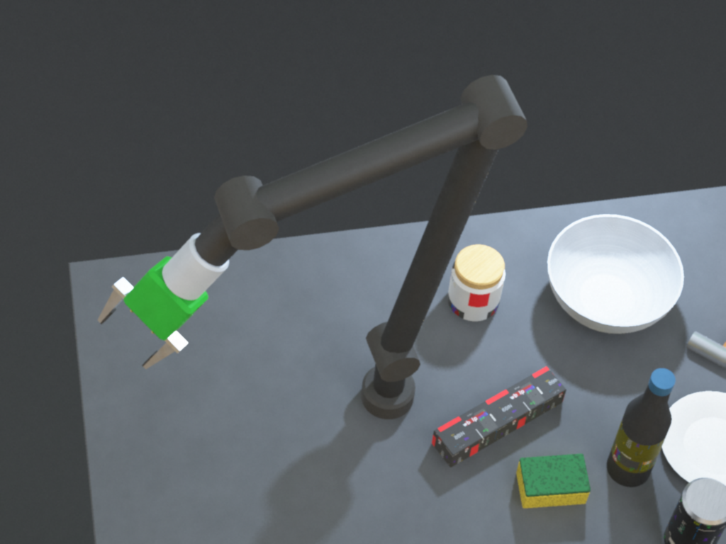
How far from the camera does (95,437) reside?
2141mm

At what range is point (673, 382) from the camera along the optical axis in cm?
196.3

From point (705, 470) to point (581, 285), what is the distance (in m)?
0.330

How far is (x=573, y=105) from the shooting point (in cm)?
368.8

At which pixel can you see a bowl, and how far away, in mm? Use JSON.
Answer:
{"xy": [615, 273], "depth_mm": 2330}

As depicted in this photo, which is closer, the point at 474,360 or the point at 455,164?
the point at 455,164

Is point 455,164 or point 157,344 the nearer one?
point 455,164

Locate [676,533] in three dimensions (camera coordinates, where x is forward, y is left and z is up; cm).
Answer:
(204.0, -39.9, -33.4)

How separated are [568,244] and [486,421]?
0.321m

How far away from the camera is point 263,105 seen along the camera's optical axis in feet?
11.954

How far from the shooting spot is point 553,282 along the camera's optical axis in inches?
87.86

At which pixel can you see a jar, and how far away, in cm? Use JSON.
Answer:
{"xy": [476, 282], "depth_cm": 220.0}

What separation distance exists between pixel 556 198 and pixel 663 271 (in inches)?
48.96

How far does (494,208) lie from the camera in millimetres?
3506

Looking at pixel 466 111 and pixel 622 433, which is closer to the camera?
pixel 466 111

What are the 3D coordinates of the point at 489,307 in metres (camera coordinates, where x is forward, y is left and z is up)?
(2.249, -0.178, -0.049)

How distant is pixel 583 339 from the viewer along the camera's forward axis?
2268 millimetres

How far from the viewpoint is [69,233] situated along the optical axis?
134.34 inches

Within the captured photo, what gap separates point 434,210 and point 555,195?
66.92 inches
